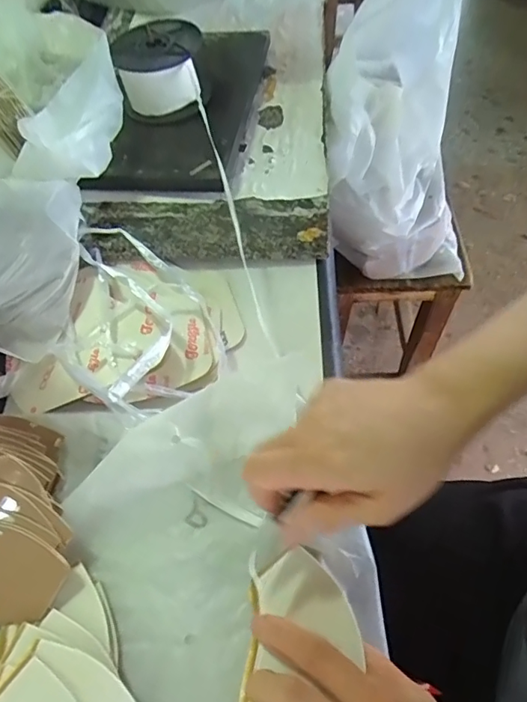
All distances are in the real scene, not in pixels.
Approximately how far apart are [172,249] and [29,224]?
0.396 feet

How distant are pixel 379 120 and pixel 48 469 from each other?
522 millimetres

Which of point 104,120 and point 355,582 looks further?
point 104,120

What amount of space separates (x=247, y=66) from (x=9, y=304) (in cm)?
39.7

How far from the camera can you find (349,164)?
1.974ft

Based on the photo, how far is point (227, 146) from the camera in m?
0.515

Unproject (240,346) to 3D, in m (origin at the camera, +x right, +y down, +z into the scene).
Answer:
(-0.019, -0.004, 0.432)

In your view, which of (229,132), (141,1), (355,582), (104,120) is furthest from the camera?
(141,1)

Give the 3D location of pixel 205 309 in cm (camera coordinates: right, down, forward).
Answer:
(-5.0, -3.6, 44.4)

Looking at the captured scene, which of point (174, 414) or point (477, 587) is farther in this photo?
point (477, 587)

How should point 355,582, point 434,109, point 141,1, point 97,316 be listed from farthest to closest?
point 141,1 → point 434,109 → point 97,316 → point 355,582

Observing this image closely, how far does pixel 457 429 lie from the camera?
269mm

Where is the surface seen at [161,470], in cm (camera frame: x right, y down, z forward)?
(-6.8, 8.0, 34.4)

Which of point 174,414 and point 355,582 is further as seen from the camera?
point 174,414

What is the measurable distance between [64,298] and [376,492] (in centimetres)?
30.2

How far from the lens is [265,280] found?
483 millimetres

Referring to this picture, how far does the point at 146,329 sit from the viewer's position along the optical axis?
408 millimetres

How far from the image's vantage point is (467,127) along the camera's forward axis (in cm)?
198.1

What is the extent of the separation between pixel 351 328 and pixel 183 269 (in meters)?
0.917

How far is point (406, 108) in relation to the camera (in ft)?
2.011

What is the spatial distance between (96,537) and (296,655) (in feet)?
0.476

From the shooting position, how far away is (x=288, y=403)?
14.10 inches

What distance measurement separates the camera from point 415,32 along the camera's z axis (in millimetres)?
665
